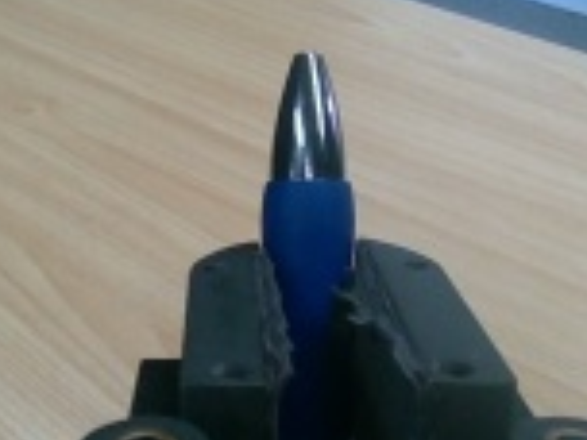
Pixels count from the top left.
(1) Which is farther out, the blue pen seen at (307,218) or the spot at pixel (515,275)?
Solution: The spot at pixel (515,275).
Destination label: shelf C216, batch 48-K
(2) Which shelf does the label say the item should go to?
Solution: The label says it should go to shelf C216.
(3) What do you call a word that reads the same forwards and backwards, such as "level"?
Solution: A palindrome
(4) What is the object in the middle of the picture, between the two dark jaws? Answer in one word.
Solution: Pen
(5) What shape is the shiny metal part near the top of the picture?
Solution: It is a cone that narrows towards a blunt tip.
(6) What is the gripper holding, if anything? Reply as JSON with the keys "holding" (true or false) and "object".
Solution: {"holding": true, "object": "blue pen"}
